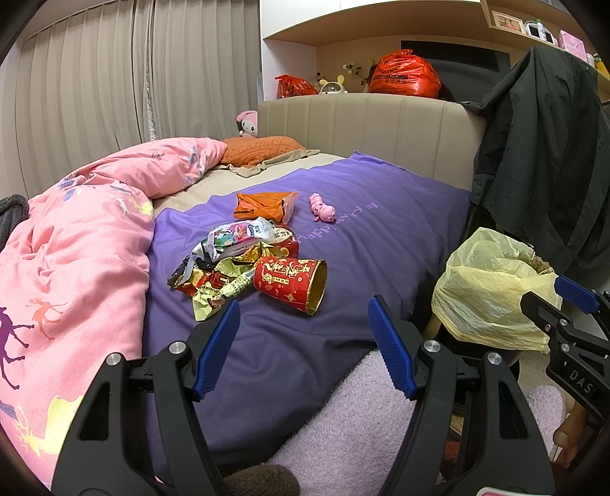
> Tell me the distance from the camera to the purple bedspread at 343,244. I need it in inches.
17 inches.
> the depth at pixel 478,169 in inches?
24 inches.
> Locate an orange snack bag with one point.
265,204
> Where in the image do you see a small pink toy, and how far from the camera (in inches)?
322,208, 21 inches
